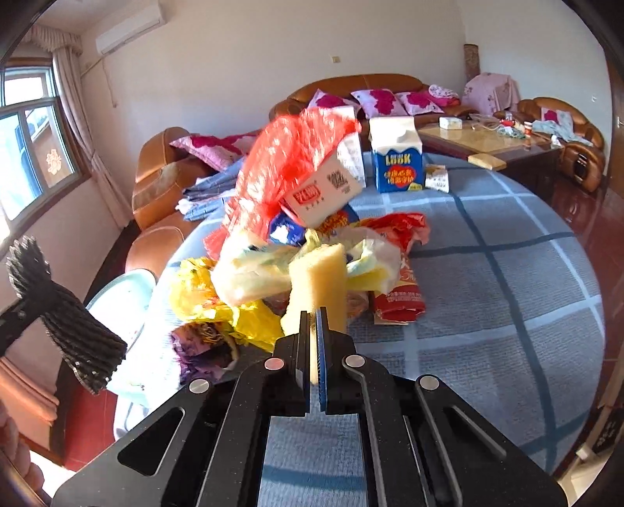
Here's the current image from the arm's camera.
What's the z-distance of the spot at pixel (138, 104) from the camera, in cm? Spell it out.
one hundred seventy centimetres
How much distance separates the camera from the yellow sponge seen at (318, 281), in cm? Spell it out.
twelve centimetres
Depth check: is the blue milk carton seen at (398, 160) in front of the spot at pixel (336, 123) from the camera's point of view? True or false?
false
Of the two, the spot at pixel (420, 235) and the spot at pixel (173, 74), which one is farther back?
the spot at pixel (173, 74)
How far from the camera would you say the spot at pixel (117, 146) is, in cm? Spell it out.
one hundred eighty-three centimetres
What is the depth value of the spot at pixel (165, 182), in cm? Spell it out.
one hundred ten centimetres
